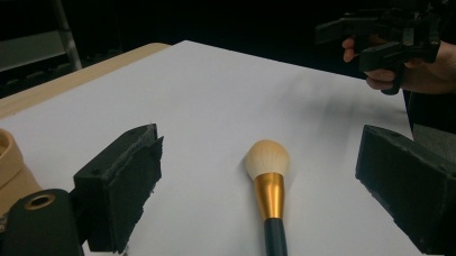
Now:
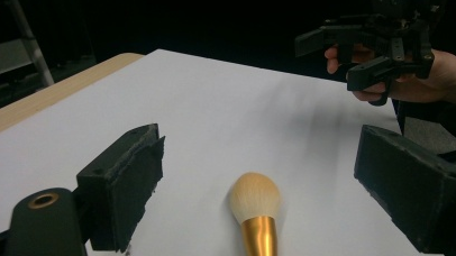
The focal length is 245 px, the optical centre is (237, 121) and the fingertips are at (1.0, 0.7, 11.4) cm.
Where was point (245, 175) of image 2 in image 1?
[260, 141]
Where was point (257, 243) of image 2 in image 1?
[267, 192]
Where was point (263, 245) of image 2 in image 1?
[273, 193]
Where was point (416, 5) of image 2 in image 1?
out of view
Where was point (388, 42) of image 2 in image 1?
[400, 31]
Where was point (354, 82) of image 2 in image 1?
[365, 63]
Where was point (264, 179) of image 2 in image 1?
[277, 144]
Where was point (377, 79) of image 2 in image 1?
[387, 61]
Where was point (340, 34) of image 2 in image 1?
[358, 25]
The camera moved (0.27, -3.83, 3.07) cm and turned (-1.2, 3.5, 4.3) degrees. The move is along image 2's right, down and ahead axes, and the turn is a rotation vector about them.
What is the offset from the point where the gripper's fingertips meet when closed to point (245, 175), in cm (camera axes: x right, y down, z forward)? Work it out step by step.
Same point in image 1: (260, 141)
Lens distortion: small
Corrected for the turn = (260, 141) rotated by (1.2, -3.5, -4.3) degrees = (246, 135)
Disparity in y = 135 - 175 = -40 px
Pixels from centre = 135 - 121 = 14 px
Depth = (focal length · move down - pixels from centre · move ahead) / disparity = (245 · (-3.83) - 14 · 3.07) / (-40) = (-938.35 - 42.98) / (-40) = -981.33 / (-40) = 24.5 cm
Right of the camera = (x - centre x) · depth / focal length = (245 - 237) · 24.5 / 245 = 0.8 cm
Down from the camera = (y - centre y) · depth / focal length = (175 - 121) · 24.5 / 245 = 5.4 cm
Offset = (right, down, depth) - fingertips = (0.8, 5.4, 24.5) - (1.0, 0.7, 11.4) = (-0.2, 4.7, 13.1) cm
Between the fingers? no
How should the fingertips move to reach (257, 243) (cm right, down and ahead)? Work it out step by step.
Same point in image 1: (267, 192)
Lens distortion: small
Corrected for the turn = (267, 192) rotated by (1.2, -3.5, -4.3) degrees = (257, 184)
Disparity in y = 184 - 243 = -59 px
Pixels from centre = 184 - 121 = 63 px
Depth = (focal length · move down - pixels from centre · move ahead) / disparity = (245 · (-3.83) - 63 · 3.07) / (-59) = (-938.35 - 193.41) / (-59) = -1131.76 / (-59) = 19.2 cm
Right of the camera = (x - centre x) · depth / focal length = (257 - 237) · 19.2 / 245 = 1.6 cm
Down from the camera = (y - centre y) · depth / focal length = (243 - 121) · 19.2 / 245 = 9.6 cm
Offset = (right, down, depth) - fingertips = (1.6, 9.6, 19.2) - (1.0, 0.7, 11.4) = (0.6, 8.9, 7.8) cm
Between the fingers? no
